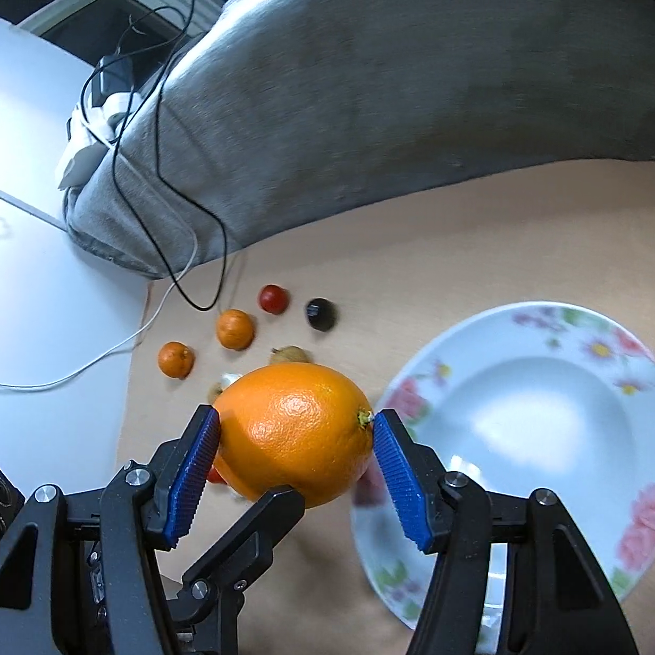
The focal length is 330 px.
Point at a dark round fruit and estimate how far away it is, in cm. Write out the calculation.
Pixel: (320, 310)
Opposite edges: (321, 298), (321, 330)
Size in the image = 330 - 298 = 32 px
Real size ≈ 2.4 cm
Depth = focal length · real size / size in the image = 330 · 2.4 / 32 = 24.8 cm
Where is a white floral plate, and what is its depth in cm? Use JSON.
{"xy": [527, 397], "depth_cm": 13.8}
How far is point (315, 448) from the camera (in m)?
0.119
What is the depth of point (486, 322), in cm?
14.7
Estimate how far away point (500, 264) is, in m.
0.175
